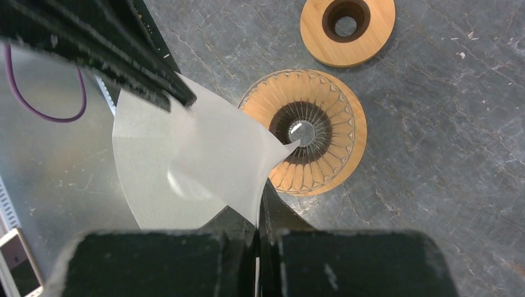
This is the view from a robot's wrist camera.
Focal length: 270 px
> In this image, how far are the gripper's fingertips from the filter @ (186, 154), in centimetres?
approximately 4.2 centimetres
